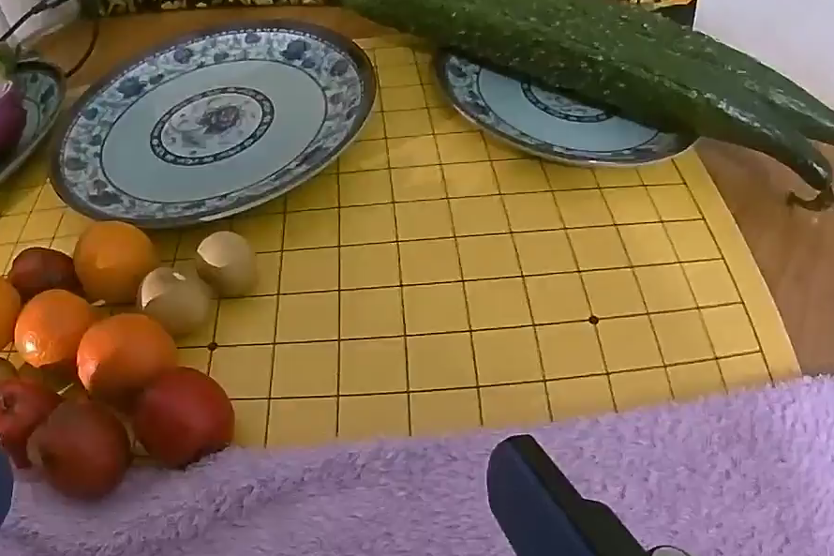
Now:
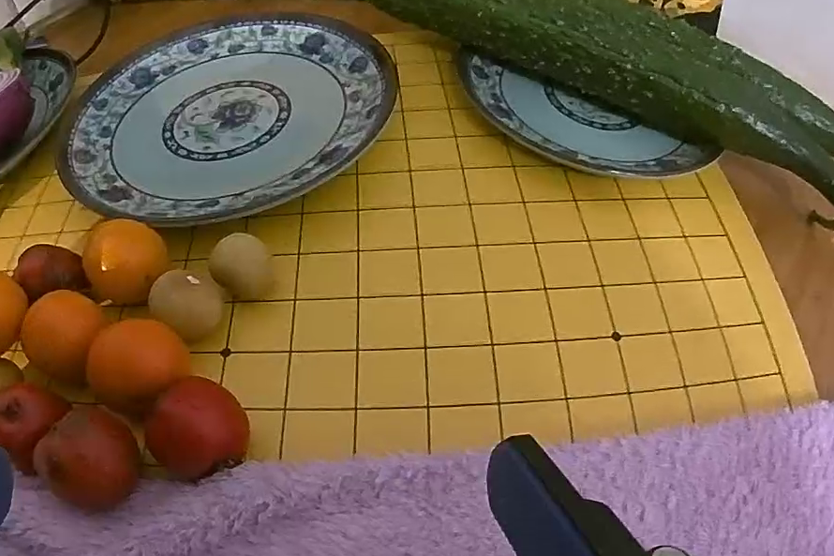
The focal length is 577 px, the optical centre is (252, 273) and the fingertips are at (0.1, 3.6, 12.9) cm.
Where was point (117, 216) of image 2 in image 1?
[107, 219]
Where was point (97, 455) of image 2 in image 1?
[89, 446]
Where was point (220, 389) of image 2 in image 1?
[208, 380]
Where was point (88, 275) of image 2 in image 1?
[79, 275]
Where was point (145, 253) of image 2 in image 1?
[134, 254]
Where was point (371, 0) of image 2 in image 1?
[351, 6]
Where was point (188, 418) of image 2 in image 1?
[175, 408]
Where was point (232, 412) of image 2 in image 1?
[218, 402]
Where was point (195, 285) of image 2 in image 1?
[182, 282]
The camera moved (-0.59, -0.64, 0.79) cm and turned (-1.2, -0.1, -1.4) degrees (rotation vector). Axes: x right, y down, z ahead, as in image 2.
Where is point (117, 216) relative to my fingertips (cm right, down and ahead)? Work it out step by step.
In image 1: (107, 219)
Lens distortion: small
Without the rotation = (107, 219) rotated by (1.2, 0.1, 1.4) degrees = (109, 203)
Parallax in y = 203 - 216 = -13 px
Pixels from centre = 203 - 273 = -70 px
Depth = (focal length * move down - pixels from centre * move ahead) / parallax = (577 * (-0.64) - (-70) * 0.79) / (-13) = (-369.28 - (-55.3)) / (-13) = -313.98 / (-13) = 24.2 cm
Right of the camera = (x - centre x) * depth / focal length = (117 - 252) * 24.2 / 577 = -5.7 cm
Down from the camera = (y - centre y) * depth / focal length = (216 - 273) * 24.2 / 577 = -2.4 cm
Offset = (right, down, depth) - fingertips = (-5.7, -2.4, 24.2) - (0.1, 3.6, 12.9) = (-5.8, -6.0, 11.3) cm
Between the fingers? no
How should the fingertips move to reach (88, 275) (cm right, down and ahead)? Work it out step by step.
In image 1: (79, 275)
Lens distortion: small
Without the rotation = (79, 275) rotated by (1.2, 0.1, 1.4) degrees = (80, 259)
Parallax in y = 259 - 275 = -16 px
Pixels from centre = 259 - 273 = -14 px
Depth = (focal length * move down - pixels from centre * move ahead) / parallax = (577 * (-0.64) - (-14) * 0.79) / (-16) = (-369.28 - (-11.06)) / (-16) = -358.22 / (-16) = 22.4 cm
Right of the camera ≈ -6.6 cm
Down from the camera ≈ 0.1 cm
Offset = (right, down, depth) - fingertips = (-6.6, 0.1, 22.4) - (0.1, 3.6, 12.9) = (-6.7, -3.5, 9.5) cm
Between the fingers? no
